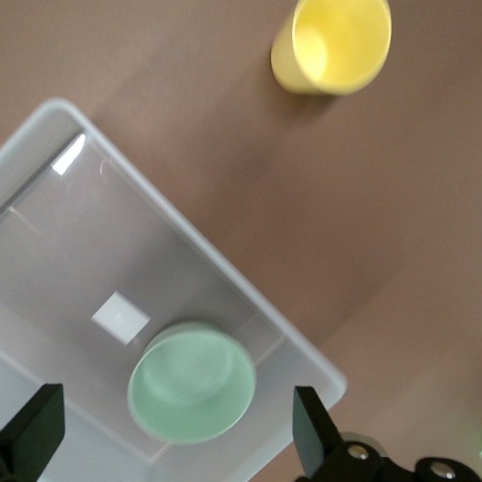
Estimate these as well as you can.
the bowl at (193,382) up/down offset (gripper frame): down 0.11 metres
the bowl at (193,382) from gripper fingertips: 0.27 metres
